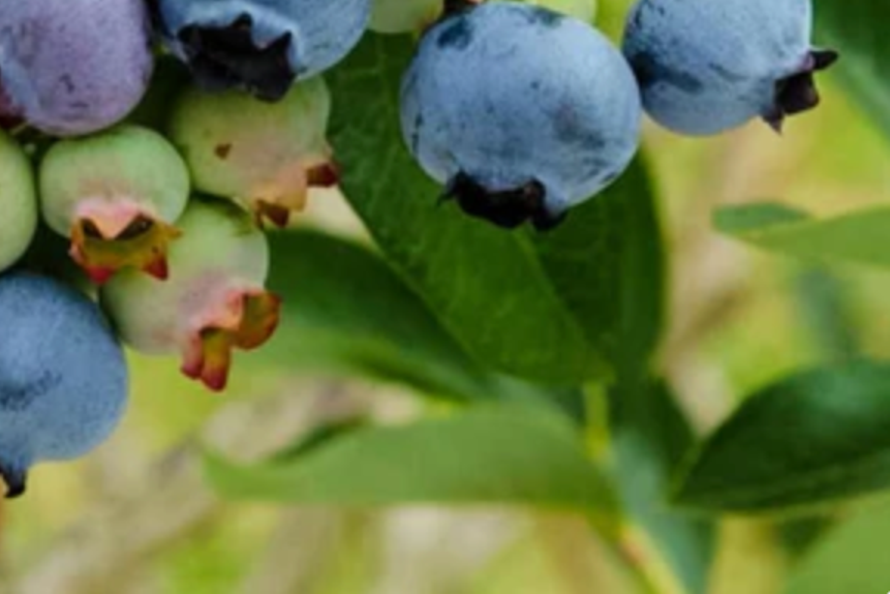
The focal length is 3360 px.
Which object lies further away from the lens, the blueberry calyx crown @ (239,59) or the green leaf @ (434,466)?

green leaf

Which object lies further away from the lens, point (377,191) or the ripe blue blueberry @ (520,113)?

point (377,191)

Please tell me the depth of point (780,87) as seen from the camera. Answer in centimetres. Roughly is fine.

22

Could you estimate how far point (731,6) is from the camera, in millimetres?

220

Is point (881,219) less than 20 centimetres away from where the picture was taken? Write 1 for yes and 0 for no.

0

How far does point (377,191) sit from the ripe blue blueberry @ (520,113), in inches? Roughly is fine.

2

